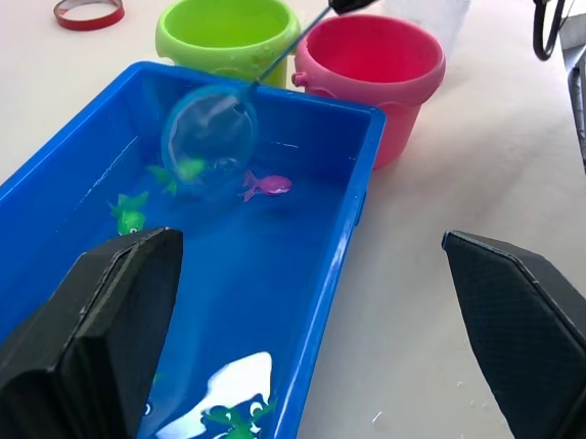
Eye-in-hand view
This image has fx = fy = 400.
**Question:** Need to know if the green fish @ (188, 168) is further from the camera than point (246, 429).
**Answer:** Yes

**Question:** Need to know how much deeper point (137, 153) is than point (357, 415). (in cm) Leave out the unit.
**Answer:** 9.6

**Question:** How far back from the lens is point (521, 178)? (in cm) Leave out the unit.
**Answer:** 31.7

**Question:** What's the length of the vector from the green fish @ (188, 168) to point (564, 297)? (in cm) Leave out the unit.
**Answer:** 21.8

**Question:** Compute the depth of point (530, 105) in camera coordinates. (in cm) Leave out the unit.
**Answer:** 38.2

